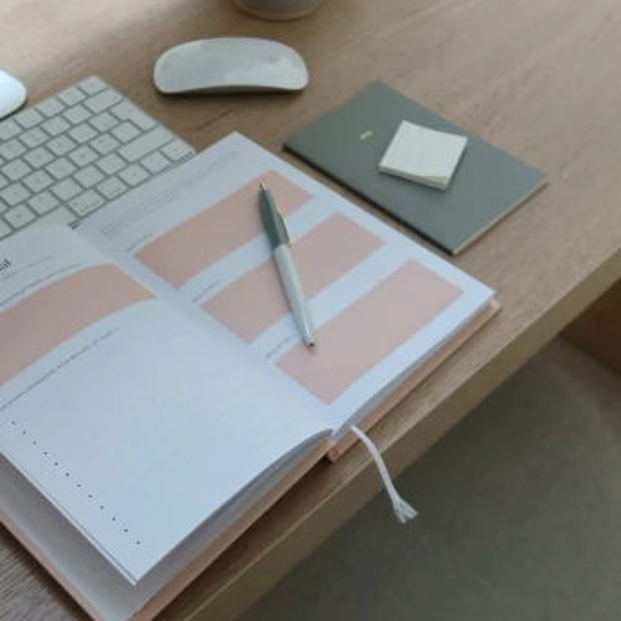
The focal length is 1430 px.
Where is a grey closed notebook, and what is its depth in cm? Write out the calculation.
Pixel: (408, 200)
Opposite edges: (307, 124), (514, 209)
Size in pixels = √((514 − 307)² + (209 − 124)²) = 224 px
Real size ≈ 12.9 cm
Depth = focal length × real size ÷ size in pixels = 1430 × 12.9 ÷ 224 = 82.4 cm
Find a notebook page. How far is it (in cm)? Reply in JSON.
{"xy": [99, 392], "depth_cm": 68.5}
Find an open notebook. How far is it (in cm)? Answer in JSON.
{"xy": [164, 367], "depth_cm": 69.4}
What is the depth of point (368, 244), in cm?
77.8
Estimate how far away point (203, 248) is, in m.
0.78
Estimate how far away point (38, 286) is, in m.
0.73
